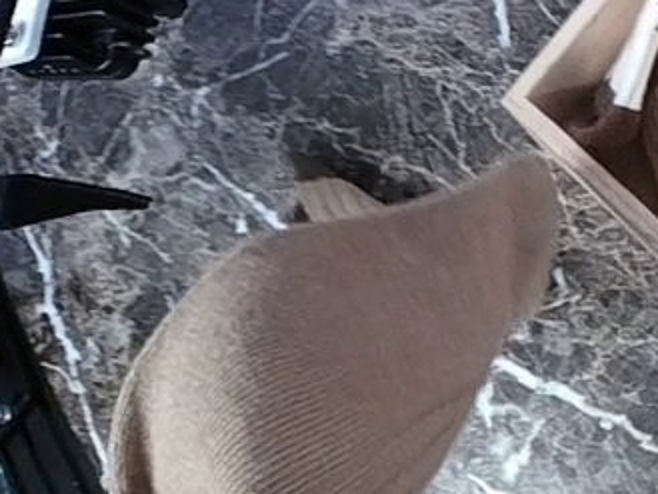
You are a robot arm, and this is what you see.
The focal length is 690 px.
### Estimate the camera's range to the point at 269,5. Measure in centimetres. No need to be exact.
37 centimetres.

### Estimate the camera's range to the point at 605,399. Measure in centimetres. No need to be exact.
24 centimetres.

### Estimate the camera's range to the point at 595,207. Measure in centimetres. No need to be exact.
25 centimetres.

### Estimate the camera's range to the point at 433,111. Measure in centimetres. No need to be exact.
30 centimetres.

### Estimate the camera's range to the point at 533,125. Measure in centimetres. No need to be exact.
22 centimetres.

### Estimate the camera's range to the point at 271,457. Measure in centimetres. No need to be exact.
9 centimetres.

